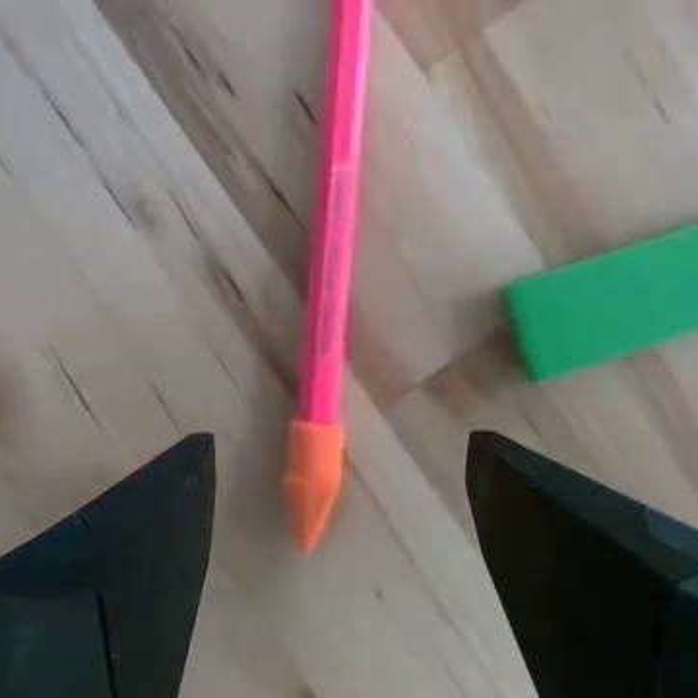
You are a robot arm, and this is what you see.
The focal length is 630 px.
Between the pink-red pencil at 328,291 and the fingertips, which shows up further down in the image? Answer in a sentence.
The fingertips are further down in the image.
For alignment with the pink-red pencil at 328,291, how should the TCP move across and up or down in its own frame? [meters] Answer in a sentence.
The sideways and vertical offset from the gripper's axis to the pink-red pencil at 328,291 is 0.003 meters to the left and 0.024 meters up.
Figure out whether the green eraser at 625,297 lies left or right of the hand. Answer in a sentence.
For alignment with the green eraser at 625,297, the direction of travel is right.
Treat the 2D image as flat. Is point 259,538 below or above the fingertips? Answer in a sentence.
In the 2D image, point 259,538 is below the fingertips.
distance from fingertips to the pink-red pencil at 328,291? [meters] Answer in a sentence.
The gap between the jaw tips and the pink-red pencil at 328,291 is about 0.031 meters.
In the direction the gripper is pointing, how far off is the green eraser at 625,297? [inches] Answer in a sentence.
For the fingertips to be even with the green eraser at 625,297, the arm must advance 0.8 inches.
